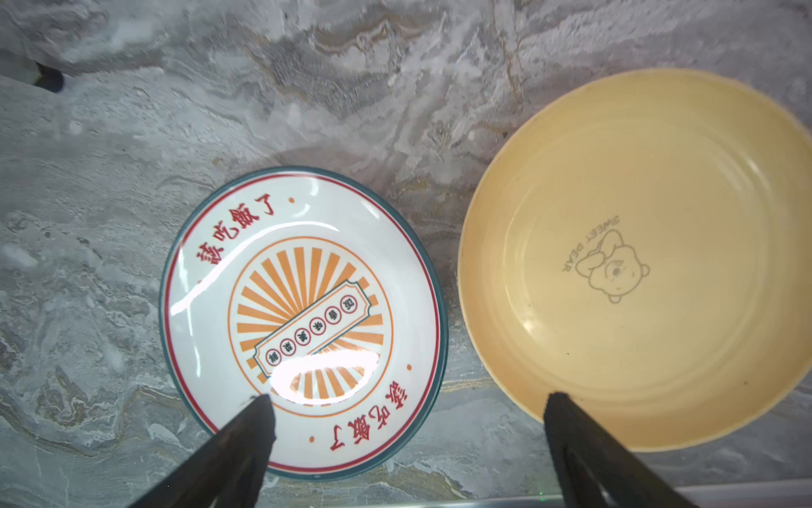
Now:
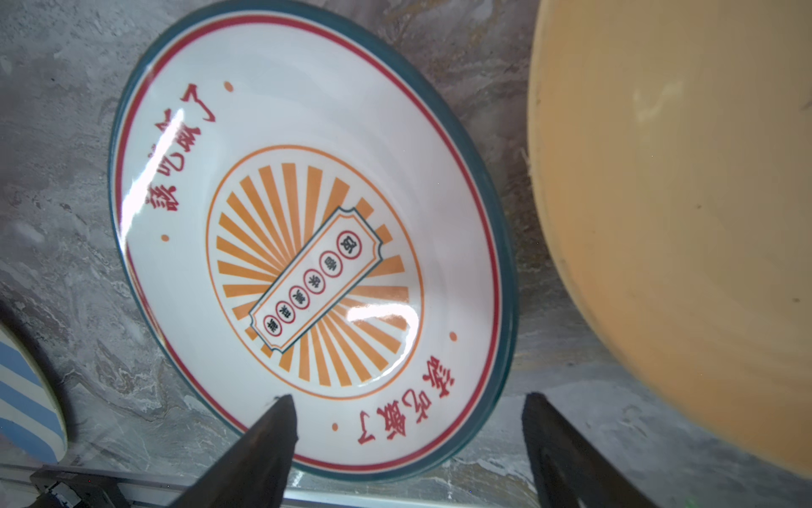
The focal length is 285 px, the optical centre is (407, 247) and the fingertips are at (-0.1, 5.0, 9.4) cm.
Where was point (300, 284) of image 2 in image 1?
[306, 327]
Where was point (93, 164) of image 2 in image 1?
[136, 214]
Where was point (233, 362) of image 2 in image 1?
[229, 386]
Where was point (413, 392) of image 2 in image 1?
[377, 407]
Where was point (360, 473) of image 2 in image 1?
[330, 472]
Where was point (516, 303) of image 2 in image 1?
[447, 349]
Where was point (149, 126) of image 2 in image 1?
[224, 210]
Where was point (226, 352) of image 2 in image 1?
[224, 377]
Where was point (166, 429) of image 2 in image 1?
[111, 463]
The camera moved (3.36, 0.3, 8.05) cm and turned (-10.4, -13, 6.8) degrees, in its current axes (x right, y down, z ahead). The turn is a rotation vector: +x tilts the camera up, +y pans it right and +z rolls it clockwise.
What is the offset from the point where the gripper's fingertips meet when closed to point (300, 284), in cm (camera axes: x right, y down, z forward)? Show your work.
In image 1: (306, 327)
Lens distortion: small
With the camera's turn undone = (306, 327) rotated by (10.4, 13, -6.8) degrees = (383, 278)
Shift in x = 383 - 300 = 83 px
Pixels from centre = 383 - 407 = -24 px
Depth = (focal length * move right - pixels from centre * move ahead) / shift = (285 * 3.36 - (-24) * 8.05) / 83 = (957.6 - (-193.2)) / 83 = 1150.8 / 83 = 13.9 cm
Right of the camera = (x - centre x) * depth / focal length = (300 - 407) * 13.9 / 285 = -5.2 cm
Down from the camera = (y - centre y) * depth / focal length = (284 - 247) * 13.9 / 285 = 1.8 cm
Offset = (right, down, depth) - fingertips = (-5.2, 1.8, 13.9) - (-0.1, 5.0, 9.4) = (-5.1, -3.2, 4.5) cm
Is that point where the fingertips would close? no
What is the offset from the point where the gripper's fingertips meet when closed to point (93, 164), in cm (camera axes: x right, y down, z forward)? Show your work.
In image 1: (136, 214)
Lens distortion: small
With the camera's turn undone = (136, 214) rotated by (10.4, 13, -6.8) degrees = (229, 195)
Shift in x = 229 - 93 = 136 px
Pixels from centre = 229 - 407 = -178 px
Depth = (focal length * move right - pixels from centre * move ahead) / shift = (285 * 3.36 - (-178) * 8.05) / 136 = (957.6 - (-1432.9)) / 136 = 2390.5 / 136 = 17.6 cm
Right of the camera ~ -19.5 cm
Down from the camera ~ -4.8 cm
Offset = (right, down, depth) - fingertips = (-19.5, -4.8, 17.6) - (-0.1, 5.0, 9.4) = (-19.4, -9.8, 8.2) cm
Is that point where the fingertips would close? no
